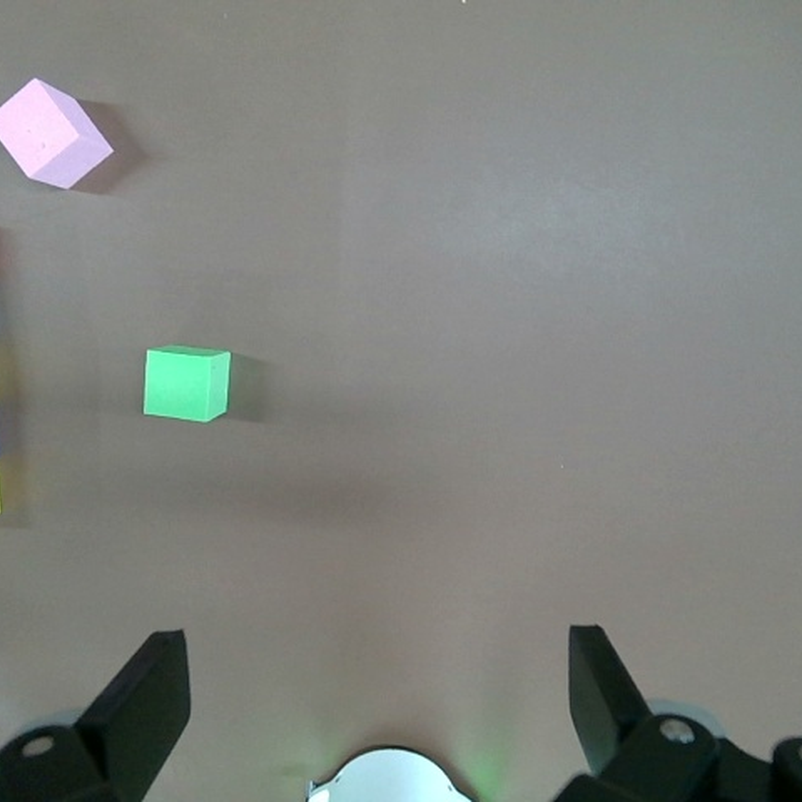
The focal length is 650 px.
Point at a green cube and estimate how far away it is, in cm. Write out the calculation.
Location: (186, 376)
Edge pixels: (146, 380), (228, 386)
Span in the image = sqrt((228 - 146)^2 + (386 - 380)^2) = 82 px
Actual span ≈ 7.4 cm
Distance from the camera = focal length * actual span / span in the image = 650 * 7.4 / 82 = 58.7 cm
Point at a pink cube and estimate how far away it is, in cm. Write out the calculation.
Location: (44, 129)
Edge pixels: (16, 160), (82, 109)
Span in the image = sqrt((82 - 16)^2 + (160 - 109)^2) = 83 px
Actual span ≈ 7.6 cm
Distance from the camera = focal length * actual span / span in the image = 650 * 7.6 / 83 = 59.5 cm
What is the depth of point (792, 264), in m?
0.622
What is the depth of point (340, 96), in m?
0.604
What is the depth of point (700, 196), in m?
0.613
